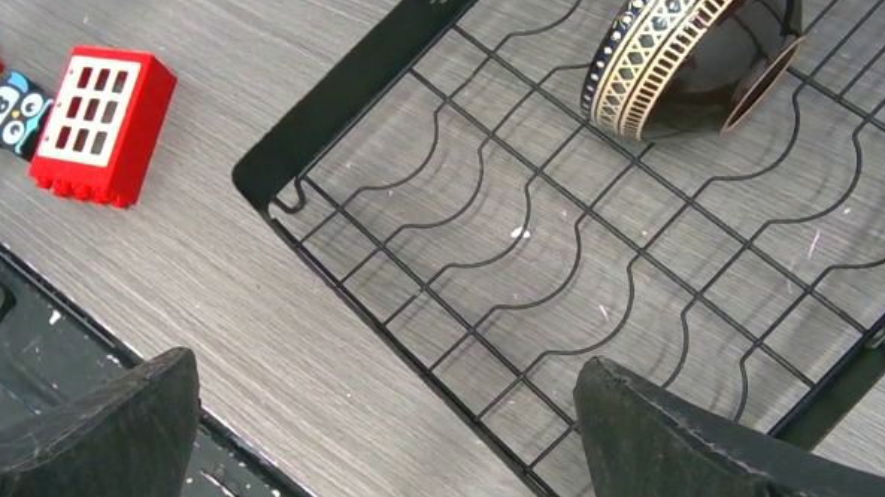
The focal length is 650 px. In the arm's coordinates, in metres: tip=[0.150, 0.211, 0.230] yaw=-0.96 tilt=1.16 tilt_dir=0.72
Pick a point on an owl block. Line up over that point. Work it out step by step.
Owl block: at (8, 108)
Spot straight below the gripper: (476, 425)
Offset right in the picture ≈ -0.323 m
Offset up in the picture ≈ 0.225 m
Picture right, in the arm's axes = (cos(yaw), sin(yaw)) = (cos(-0.96), sin(-0.96)) = (0.574, -0.819)
Picture up, in the arm's axes = (-sin(yaw), cos(yaw)) = (0.819, 0.574)
Move = offset right * picture right + offset up * picture up = -0.323 * (0.574, -0.819) + 0.225 * (0.819, 0.574) = (-0.001, 0.394) m
New position = tip + move = (0.150, 0.211) + (-0.001, 0.394) = (0.149, 0.605) m
Length of the move = sqrt((-0.001)^2 + 0.394^2) = 0.394 m
Lined up before the move (within 0.02 m)? 0.394 >= 0.02, so no
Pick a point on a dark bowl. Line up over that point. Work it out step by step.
Dark bowl: at (702, 41)
Spot straight below the gripper: (476, 425)
Offset right in the picture ≈ 0.109 m
Offset up in the picture ≈ 0.150 m
Picture right, in the arm's axes = (cos(yaw), sin(yaw)) = (cos(-0.96), sin(-0.96)) = (0.574, -0.819)
Picture up, in the arm's axes = (-sin(yaw), cos(yaw)) = (0.819, 0.574)
Move = offset right * picture right + offset up * picture up = 0.109 * (0.574, -0.819) + 0.150 * (0.819, 0.574) = (0.185, -0.003) m
New position = tip + move = (0.150, 0.211) + (0.185, -0.003) = (0.335, 0.208) m
Length of the move = sqrt(0.185^2 + (-0.003)^2) = 0.185 m
Lined up before the move (within 0.02 m)? 0.185 >= 0.02, so no
